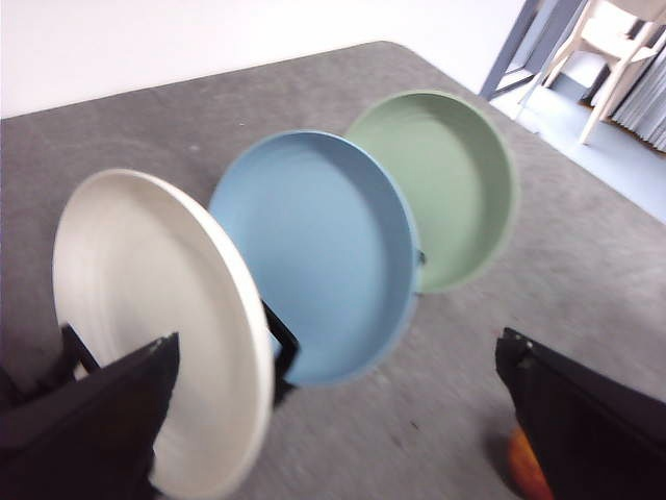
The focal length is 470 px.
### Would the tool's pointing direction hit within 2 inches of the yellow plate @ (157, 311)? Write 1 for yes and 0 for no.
0

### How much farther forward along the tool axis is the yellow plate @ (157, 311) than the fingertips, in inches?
7.4

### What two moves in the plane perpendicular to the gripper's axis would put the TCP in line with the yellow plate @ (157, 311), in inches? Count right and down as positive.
(-5.0, 3.3)

